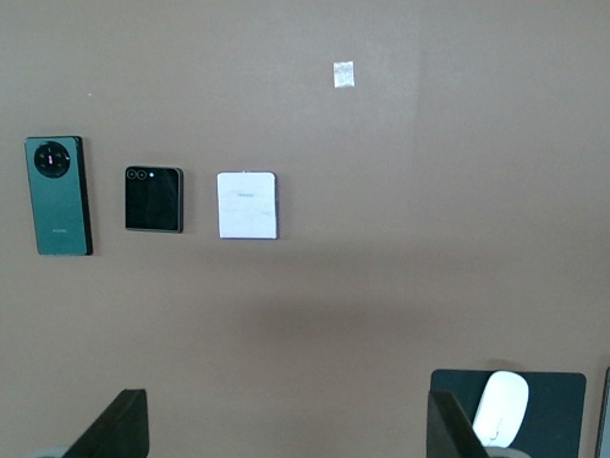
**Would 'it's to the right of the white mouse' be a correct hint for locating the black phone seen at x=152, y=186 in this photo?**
no

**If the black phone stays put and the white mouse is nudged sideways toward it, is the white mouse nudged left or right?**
left

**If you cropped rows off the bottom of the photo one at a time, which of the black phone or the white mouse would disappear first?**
the white mouse

